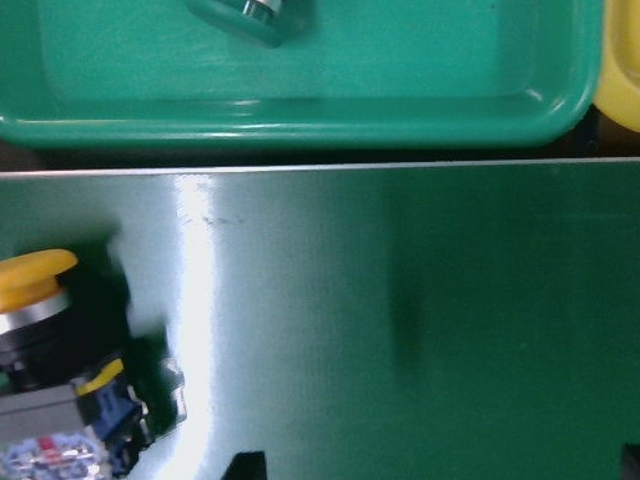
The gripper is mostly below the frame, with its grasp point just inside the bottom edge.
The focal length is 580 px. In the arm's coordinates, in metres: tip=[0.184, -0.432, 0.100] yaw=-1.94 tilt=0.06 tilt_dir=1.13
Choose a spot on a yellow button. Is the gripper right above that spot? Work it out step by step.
Yellow button: at (26, 282)
Spot straight below the gripper: (439, 411)
Gap right in the image ≈ -0.120 m
Gap up in the image ≈ 0.050 m
Image right, in the arm's axes = (cos(yaw), sin(yaw)) = (cos(-1.94), sin(-1.94)) = (-0.361, -0.933)
Image up, in the arm's axes = (-sin(yaw), cos(yaw)) = (0.933, -0.361)
Move = gap right × image right + gap up × image up = -0.120 × (-0.361, -0.933) + 0.050 × (0.933, -0.361) = (0.090, 0.094) m
Target = tip + move = (0.184, -0.432) + (0.090, 0.094) = (0.274, -0.338) m
Distance to move = √(0.090² + 0.094²) = 0.130 m
Lined up (within 0.02 m)? 0.130 ≥ 0.02, so no
